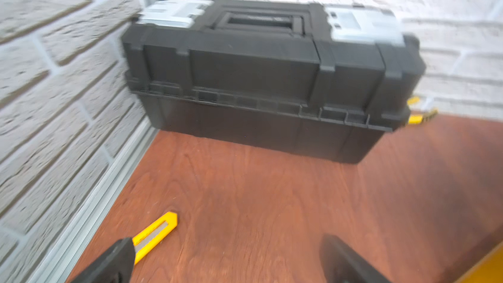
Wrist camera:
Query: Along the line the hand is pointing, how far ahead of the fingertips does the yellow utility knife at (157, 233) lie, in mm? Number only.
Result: 126
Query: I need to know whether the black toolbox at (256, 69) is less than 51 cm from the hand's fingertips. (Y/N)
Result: Y.
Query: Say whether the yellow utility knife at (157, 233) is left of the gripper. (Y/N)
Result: Y.
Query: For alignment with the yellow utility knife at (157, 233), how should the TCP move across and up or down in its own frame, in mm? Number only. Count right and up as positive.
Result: -99, -159
